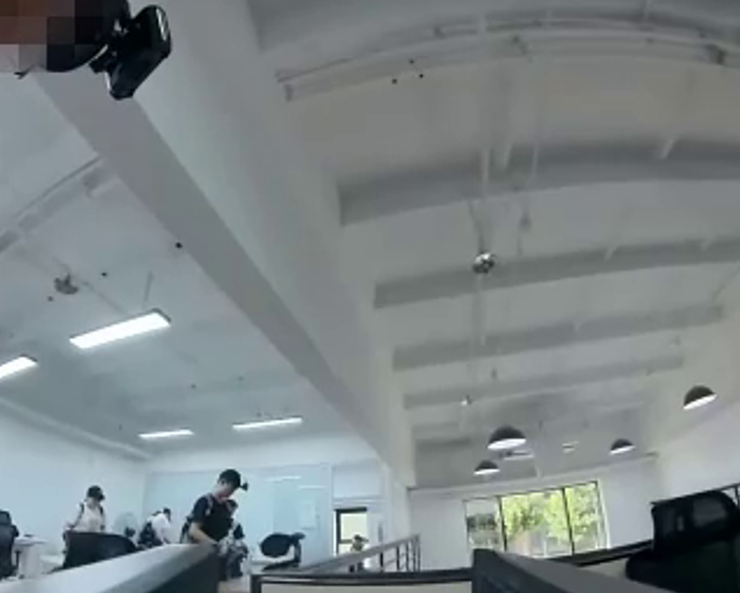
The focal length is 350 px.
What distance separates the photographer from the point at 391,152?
275.6 cm

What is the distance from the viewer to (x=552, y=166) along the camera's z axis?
285.9cm

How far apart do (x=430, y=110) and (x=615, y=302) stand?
12.725 feet

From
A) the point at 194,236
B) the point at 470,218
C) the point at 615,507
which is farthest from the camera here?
the point at 615,507

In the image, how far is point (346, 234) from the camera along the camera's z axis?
136.08 inches

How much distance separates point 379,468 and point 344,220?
4.45 metres

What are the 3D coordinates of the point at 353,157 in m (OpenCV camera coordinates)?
(-0.115, -1.077, 2.757)

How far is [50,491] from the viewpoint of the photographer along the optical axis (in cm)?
376.3

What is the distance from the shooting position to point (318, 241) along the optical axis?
2394 millimetres

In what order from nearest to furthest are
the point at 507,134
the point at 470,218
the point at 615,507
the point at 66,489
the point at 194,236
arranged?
the point at 194,236
the point at 507,134
the point at 470,218
the point at 66,489
the point at 615,507

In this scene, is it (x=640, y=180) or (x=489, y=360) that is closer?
(x=640, y=180)

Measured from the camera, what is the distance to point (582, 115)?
2.51m

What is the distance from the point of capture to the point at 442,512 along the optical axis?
556.2 centimetres

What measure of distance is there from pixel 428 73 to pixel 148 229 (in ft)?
8.47

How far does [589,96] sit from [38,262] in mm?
5135

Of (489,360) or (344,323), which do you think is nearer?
(344,323)

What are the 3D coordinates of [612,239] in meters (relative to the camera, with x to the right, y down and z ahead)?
(2.689, -0.737, 3.673)

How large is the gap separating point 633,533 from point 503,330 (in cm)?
436.7

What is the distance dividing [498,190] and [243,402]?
17.785ft

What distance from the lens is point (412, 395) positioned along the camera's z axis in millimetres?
6186

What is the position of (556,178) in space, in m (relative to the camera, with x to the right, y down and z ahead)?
(1.520, -1.010, 2.811)

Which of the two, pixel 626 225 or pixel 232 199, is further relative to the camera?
pixel 626 225

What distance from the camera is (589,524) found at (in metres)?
4.86
